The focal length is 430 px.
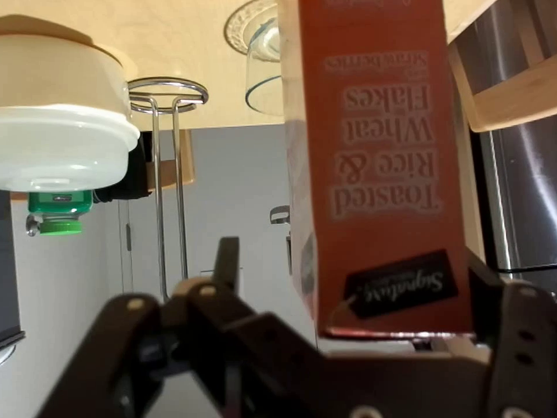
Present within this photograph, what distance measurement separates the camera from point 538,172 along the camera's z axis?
160.5cm

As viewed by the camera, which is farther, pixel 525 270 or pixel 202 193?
pixel 202 193

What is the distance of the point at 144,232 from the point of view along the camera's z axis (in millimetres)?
2157

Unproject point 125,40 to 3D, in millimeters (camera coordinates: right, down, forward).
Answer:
(-169, -186, 463)

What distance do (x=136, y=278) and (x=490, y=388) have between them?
2.207 metres

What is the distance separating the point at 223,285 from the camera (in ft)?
0.404

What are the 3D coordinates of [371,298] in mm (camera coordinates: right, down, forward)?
(24, 23, 112)

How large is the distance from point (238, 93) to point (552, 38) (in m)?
0.409

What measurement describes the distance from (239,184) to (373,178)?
2.129 metres

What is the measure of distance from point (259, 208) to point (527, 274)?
1.209m

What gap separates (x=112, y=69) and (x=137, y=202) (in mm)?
1767

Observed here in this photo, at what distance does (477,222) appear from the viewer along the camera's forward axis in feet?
5.376

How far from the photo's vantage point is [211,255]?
2.177 m

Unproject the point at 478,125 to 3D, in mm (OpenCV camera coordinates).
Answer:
(287, -121, 630)

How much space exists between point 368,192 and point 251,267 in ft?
6.905

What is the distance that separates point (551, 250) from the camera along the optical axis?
61.80 inches

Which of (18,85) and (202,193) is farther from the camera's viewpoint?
(202,193)

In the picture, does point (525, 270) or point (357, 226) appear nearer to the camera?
point (357, 226)

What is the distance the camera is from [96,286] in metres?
1.923

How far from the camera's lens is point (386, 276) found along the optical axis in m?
0.113

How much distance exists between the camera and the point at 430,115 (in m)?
0.116

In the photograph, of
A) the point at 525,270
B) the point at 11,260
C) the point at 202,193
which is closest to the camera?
the point at 11,260

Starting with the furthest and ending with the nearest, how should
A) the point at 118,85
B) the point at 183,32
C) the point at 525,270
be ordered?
the point at 525,270 → the point at 118,85 → the point at 183,32
